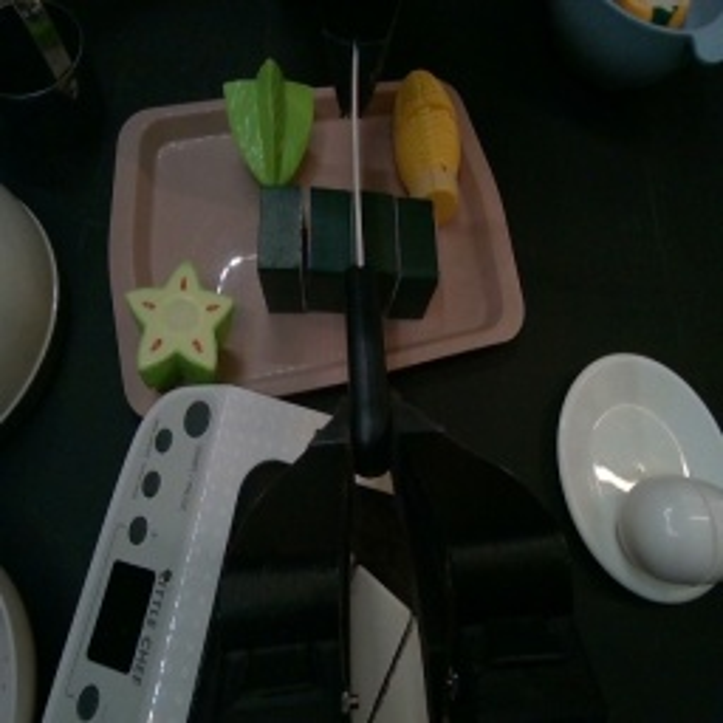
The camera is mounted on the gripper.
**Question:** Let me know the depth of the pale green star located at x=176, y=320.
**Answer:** approximately 0.213 m

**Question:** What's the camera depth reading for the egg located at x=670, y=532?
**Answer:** approximately 0.198 m

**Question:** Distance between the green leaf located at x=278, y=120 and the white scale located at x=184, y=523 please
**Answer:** approximately 0.181 m

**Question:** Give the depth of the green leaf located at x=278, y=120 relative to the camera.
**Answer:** approximately 0.264 m

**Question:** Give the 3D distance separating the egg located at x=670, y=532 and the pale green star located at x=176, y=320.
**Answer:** approximately 0.242 m

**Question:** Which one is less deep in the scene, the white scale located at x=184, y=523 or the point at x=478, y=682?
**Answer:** the point at x=478, y=682

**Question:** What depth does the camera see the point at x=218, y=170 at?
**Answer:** approximately 0.282 m

